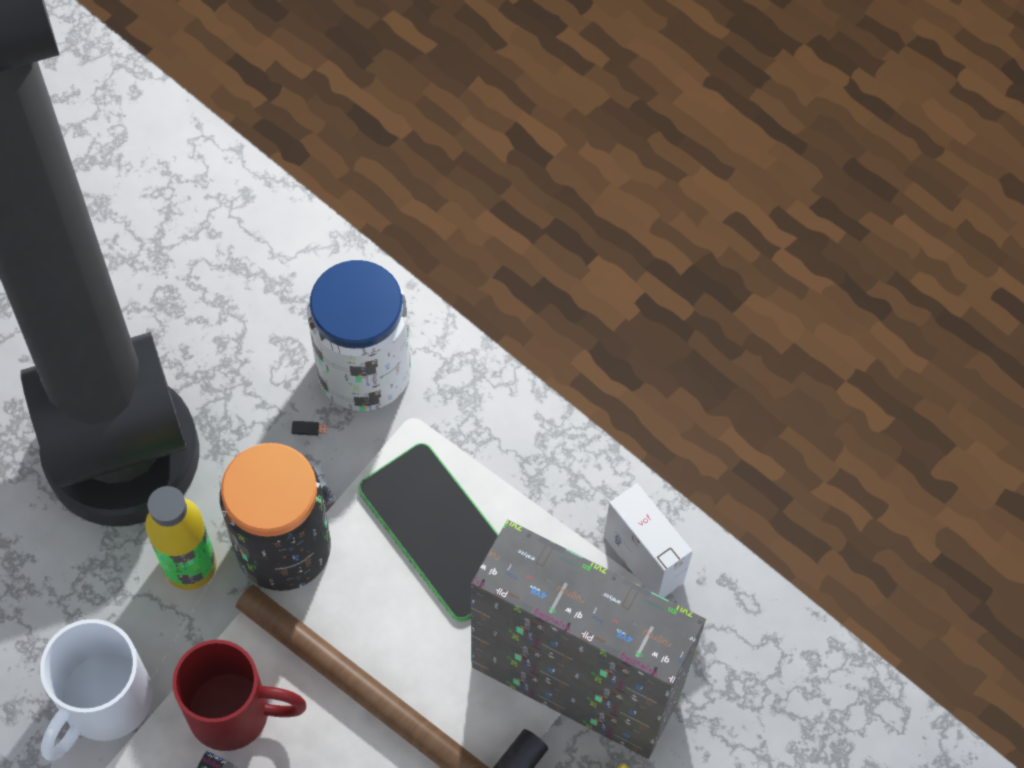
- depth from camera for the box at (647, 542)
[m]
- 1.74 m.
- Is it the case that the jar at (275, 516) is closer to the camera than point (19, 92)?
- No.
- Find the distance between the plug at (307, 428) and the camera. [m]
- 1.86 m.
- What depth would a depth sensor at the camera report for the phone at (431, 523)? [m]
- 1.82 m.
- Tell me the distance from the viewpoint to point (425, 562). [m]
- 1.81 m.
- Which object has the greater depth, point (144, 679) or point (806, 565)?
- Point (806, 565).
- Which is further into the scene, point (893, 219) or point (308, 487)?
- Point (893, 219).
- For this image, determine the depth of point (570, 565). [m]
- 1.58 m.
